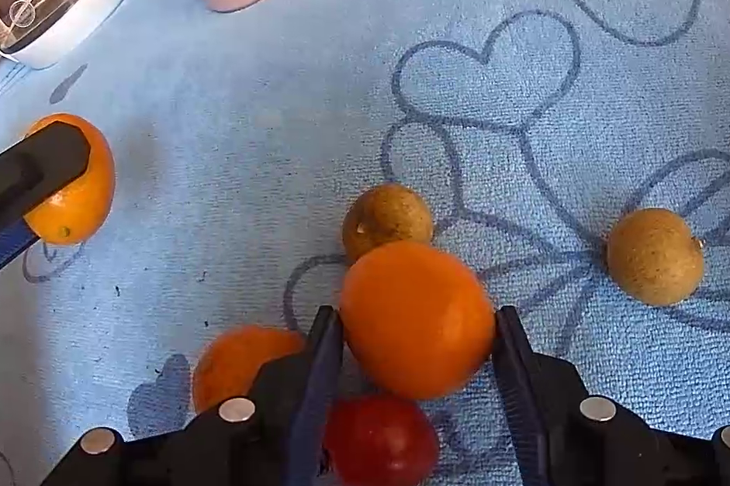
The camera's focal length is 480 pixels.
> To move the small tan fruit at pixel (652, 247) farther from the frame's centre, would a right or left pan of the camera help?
left
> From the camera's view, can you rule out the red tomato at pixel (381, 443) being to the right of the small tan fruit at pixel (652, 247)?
yes
